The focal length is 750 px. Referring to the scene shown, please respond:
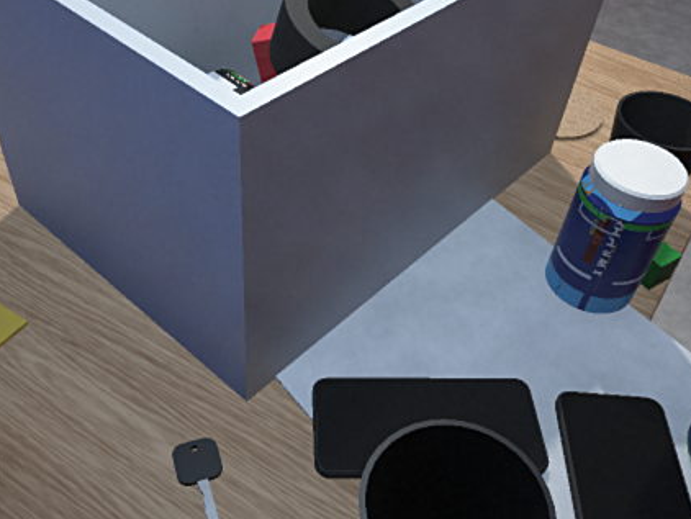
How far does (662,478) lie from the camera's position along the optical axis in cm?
45.6

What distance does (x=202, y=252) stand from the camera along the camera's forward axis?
416 millimetres

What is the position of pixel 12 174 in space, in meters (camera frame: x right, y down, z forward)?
(-0.251, -0.064, 0.564)

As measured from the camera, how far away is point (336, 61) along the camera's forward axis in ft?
1.187

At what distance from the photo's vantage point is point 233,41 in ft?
2.175

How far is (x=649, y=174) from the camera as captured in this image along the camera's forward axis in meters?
0.488

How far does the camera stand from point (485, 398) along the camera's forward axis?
48.6 cm

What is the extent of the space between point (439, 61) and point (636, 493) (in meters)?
0.280

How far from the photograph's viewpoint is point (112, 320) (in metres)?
0.519

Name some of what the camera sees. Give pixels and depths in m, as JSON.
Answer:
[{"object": "jar", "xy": [616, 225], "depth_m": 0.491}]

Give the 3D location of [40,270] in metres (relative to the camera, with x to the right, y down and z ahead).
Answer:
(-0.222, 0.008, 0.545)

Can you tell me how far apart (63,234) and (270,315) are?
0.678 ft

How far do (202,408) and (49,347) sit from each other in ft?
0.374

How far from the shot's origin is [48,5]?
1.279ft
